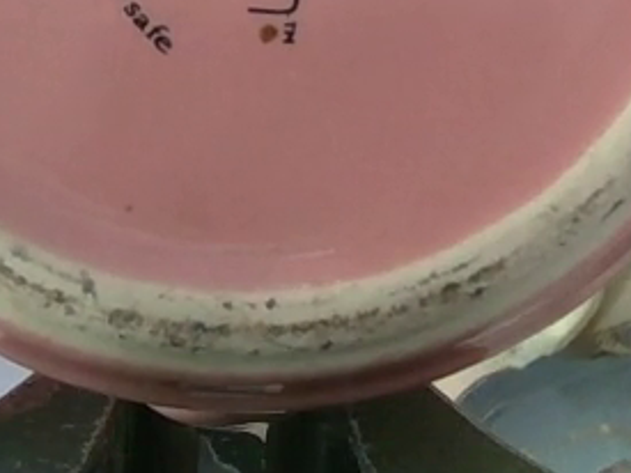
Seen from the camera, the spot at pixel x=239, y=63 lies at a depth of 3.3 in.
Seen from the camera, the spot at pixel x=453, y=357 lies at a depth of 3.6 in.
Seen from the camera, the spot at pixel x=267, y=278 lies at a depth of 3.4 in.
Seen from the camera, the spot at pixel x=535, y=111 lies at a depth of 3.4 in.
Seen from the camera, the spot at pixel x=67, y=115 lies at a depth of 3.3 in.
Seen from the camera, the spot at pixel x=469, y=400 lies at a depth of 23.2 in.
